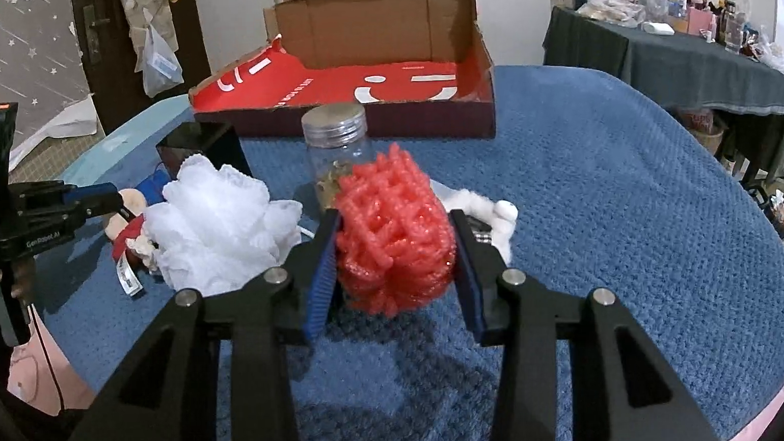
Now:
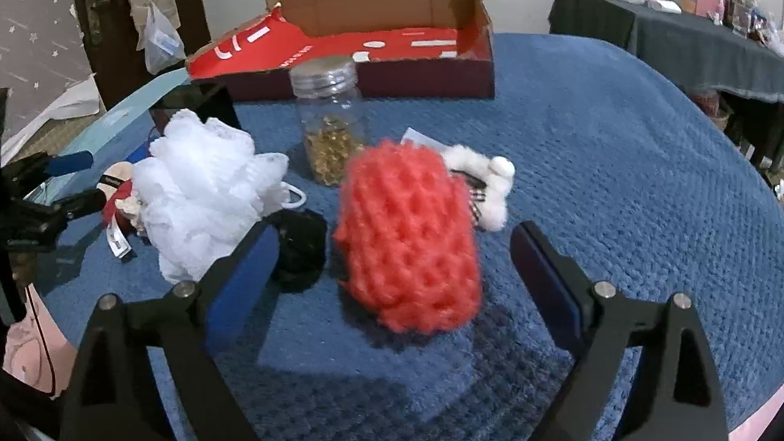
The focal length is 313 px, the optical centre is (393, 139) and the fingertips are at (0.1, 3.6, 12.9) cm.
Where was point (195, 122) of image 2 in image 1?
[210, 169]
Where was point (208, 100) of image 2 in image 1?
[216, 141]
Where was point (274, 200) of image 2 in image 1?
[288, 244]
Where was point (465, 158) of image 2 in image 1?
[471, 202]
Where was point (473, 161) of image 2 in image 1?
[478, 205]
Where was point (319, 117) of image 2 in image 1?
[329, 161]
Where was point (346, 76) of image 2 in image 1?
[357, 126]
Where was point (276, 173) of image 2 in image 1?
[290, 220]
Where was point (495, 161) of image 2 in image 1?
[500, 205]
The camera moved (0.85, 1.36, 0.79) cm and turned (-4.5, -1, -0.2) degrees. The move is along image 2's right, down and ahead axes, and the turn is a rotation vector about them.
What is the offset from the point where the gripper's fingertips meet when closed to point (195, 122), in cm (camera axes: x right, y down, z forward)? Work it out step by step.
Same point in image 1: (210, 169)
Lens distortion: too large to triangulate
Estimated depth ~ 14.3 cm
Right of the camera ~ -10.6 cm
Down from the camera ~ -0.9 cm
From the fingertips = (right, down, depth) - fingertips = (-10.6, -0.9, 14.3) - (0.1, 3.6, 12.9) = (-10.7, -4.5, 1.4) cm
Would closing now pinch that exact spot? no
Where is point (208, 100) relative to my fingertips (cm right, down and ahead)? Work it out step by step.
Same point in image 1: (216, 141)
Lens distortion: too large to triangulate
Estimated depth ~ 20.1 cm
Right of the camera ~ -13.8 cm
Down from the camera ~ -2.9 cm
From the fingertips = (right, down, depth) - fingertips = (-13.8, -2.9, 20.1) - (0.1, 3.6, 12.9) = (-13.9, -6.5, 7.2) cm
Would closing now pinch that exact spot? no
